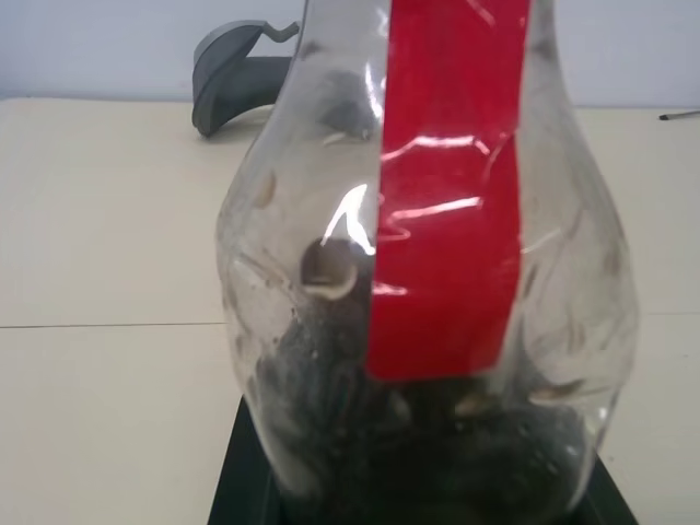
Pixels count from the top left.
the depth at the spot at x=124, y=281 in m?
Answer: Around 0.242 metres
Find out if the spot at x=39, y=88 is farther than 0.2 metres from the camera
True or false?
Answer: True
Depth reading at the spot at x=25, y=329 in m?
Answer: Around 0.208 metres
What's the camera's distance to the spot at x=148, y=331 in m?
Answer: Around 0.209 metres
Checking: how far is the spot at x=120, y=334 from my camera right now in m?
Answer: Around 0.207 metres
From the camera's point of view, which is nearer: the spot at x=312, y=263 or the spot at x=90, y=330?
Answer: The spot at x=312, y=263
